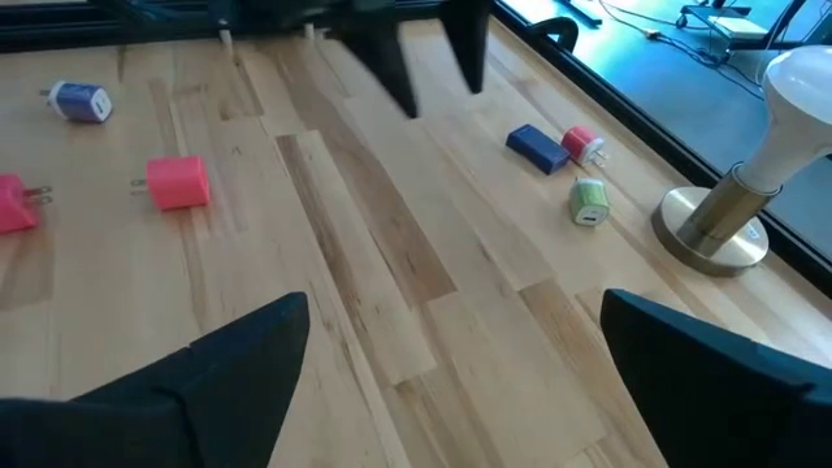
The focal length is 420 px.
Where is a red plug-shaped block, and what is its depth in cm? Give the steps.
Position in the image: (177, 180)
Edges: (174, 158), (180, 207)
Apparent size = √((180 − 174)² + (207 − 158)²) = 49 px
Real size ≈ 4.0 cm
Distance from the camera = focal length × real size / apparent size = 420 × 4.0 / 49 = 34.3 cm
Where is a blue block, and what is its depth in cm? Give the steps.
Position in the image: (547, 155)
Edges: (514, 131), (561, 165)
Apparent size = √((561 − 514)² + (165 − 131)²) = 58 px
Real size ≈ 6.4 cm
Distance from the camera = focal length × real size / apparent size = 420 × 6.4 / 58 = 46.3 cm
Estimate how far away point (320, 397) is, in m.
0.270
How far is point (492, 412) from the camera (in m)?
0.278
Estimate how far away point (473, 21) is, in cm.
29.9
